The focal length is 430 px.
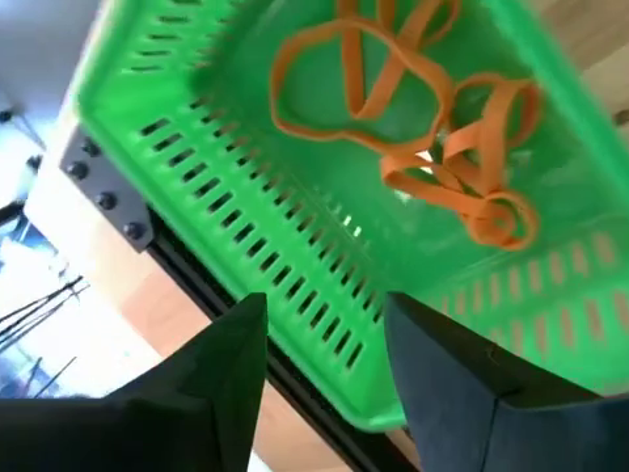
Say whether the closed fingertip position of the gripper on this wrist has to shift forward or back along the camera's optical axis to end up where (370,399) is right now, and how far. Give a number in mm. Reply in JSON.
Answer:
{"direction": "forward", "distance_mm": 44}

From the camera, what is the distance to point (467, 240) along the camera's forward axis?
0.158 meters

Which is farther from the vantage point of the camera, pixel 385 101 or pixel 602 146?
pixel 385 101

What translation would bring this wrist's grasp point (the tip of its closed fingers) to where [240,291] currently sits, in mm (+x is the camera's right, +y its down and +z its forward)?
(-30, -1, 35)

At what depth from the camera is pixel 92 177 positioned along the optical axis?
20.2 cm

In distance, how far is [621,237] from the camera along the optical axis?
0.415ft

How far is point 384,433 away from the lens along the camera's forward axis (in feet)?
0.724

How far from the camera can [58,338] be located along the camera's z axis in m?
2.445

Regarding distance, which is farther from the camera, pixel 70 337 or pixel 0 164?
pixel 70 337

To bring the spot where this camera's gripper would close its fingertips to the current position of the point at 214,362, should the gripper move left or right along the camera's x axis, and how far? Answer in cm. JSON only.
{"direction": "left", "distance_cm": 2.0}

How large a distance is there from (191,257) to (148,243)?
0.024 m

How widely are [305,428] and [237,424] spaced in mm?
187

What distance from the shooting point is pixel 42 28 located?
1339 millimetres

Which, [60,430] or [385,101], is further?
[385,101]

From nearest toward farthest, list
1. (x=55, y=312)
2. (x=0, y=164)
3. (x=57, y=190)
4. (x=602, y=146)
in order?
1. (x=602, y=146)
2. (x=57, y=190)
3. (x=0, y=164)
4. (x=55, y=312)

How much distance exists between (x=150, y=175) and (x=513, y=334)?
4.97 inches

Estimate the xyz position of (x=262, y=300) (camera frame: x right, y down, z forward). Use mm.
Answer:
(-12, 15, 98)

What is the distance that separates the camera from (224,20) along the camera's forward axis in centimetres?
14.0

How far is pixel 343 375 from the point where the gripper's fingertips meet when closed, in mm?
55

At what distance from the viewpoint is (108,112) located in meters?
0.135

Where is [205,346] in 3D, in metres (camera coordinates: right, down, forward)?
(-0.019, 0.019, 0.072)

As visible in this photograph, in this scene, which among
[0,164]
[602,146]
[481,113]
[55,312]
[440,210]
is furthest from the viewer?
[55,312]

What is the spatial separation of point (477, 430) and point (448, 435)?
0.033 ft

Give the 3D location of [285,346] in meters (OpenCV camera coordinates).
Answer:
(-0.011, 0.039, 0.149)

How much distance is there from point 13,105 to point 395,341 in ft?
6.566

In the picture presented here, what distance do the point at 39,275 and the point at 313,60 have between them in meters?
2.505

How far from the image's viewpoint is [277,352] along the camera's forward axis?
8.41 inches
